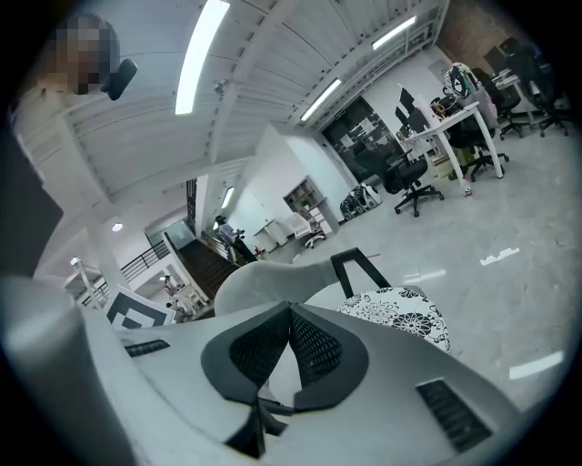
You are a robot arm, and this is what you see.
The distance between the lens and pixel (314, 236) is 2.93 metres.
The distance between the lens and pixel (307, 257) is 2.54 metres.
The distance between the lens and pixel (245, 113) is 1.97 metres.
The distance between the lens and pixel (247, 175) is 3.67 metres.
